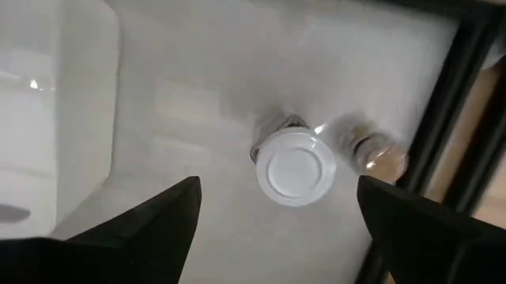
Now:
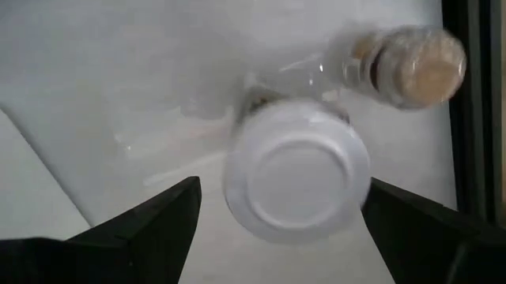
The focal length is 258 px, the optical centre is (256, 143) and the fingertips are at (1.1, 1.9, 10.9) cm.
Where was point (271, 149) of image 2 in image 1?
[293, 147]
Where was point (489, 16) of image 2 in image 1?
[434, 156]
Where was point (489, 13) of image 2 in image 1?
[435, 154]
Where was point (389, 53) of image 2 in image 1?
[370, 141]
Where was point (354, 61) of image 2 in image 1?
[350, 135]
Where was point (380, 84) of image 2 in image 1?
[356, 155]
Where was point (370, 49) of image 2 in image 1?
[362, 134]
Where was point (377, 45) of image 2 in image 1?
[367, 134]
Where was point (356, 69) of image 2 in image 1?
[348, 140]
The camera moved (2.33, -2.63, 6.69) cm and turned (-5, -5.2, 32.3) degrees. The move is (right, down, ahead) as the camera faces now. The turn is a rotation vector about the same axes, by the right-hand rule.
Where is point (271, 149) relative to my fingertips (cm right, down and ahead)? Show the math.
Match in image 1: (293, 147)
Lens distortion: small
Without the rotation = (293, 147) rotated by (5, 5.2, -32.3) degrees = (306, 98)
Shift in y = 98 - 149 = -51 px
Pixels from centre = 98 - 143 = -45 px
Depth = (focal length · move down - pixels from centre · move ahead) / shift = (258 · (-2.63) - (-45) · 6.69) / (-51) = (-678.54 - (-301.05)) / (-51) = -377.49 / (-51) = 7.4 cm
Right of the camera = (x - centre x) · depth / focal length = (271 - 256) · 7.4 / 258 = 0.4 cm
Down from the camera = (y - centre y) · depth / focal length = (149 - 143) · 7.4 / 258 = 0.2 cm
From the fingertips = (right, down, depth) - fingertips = (0.4, 0.2, 7.4) - (1.1, 1.9, 10.9) = (-0.7, -1.7, -3.5) cm
Is that point where the fingertips would close? no
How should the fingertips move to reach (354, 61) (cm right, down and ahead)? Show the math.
Match in image 1: (350, 135)
Lens distortion: small
Without the rotation = (350, 135) rotated by (5, 5.2, -32.3) degrees = (351, 54)
Shift in y = 54 - 61 = -7 px, too small to triangulate
Depth by eye ≈ 15.8 cm
Right of the camera = (x - centre x) · depth / focal length = (354 - 256) · 15.8 / 258 = 6.0 cm
Down from the camera = (y - centre y) · depth / focal length = (61 - 143) · 15.8 / 258 = -5.0 cm
From the fingertips = (right, down, depth) - fingertips = (6.0, -5.0, 15.8) - (1.1, 1.9, 10.9) = (4.9, -6.9, 4.9) cm
Is that point where the fingertips would close? no
